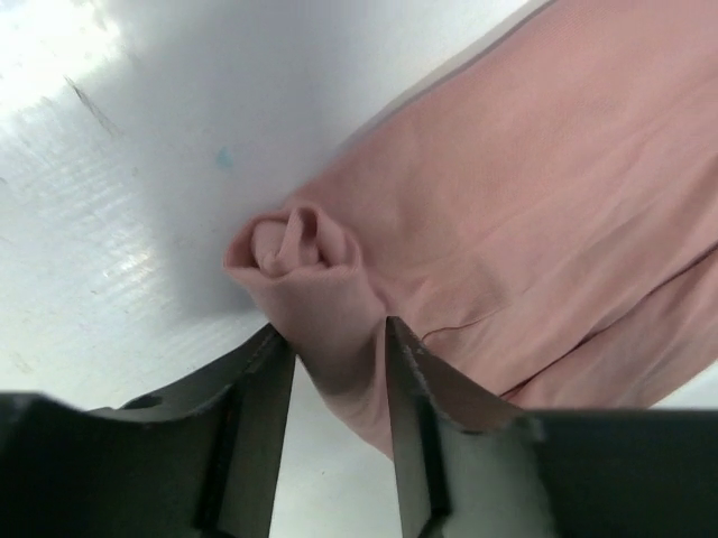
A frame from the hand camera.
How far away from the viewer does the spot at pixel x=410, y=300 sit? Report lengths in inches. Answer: 6.6 inches
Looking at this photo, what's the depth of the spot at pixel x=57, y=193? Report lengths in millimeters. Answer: 118 millimeters
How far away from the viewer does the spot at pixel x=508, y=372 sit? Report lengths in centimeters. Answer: 21.4 centimeters
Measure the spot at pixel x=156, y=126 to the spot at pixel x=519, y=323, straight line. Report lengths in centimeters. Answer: 16.4 centimeters
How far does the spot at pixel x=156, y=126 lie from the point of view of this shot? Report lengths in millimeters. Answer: 118 millimeters
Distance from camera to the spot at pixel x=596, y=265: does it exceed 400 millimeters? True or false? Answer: False
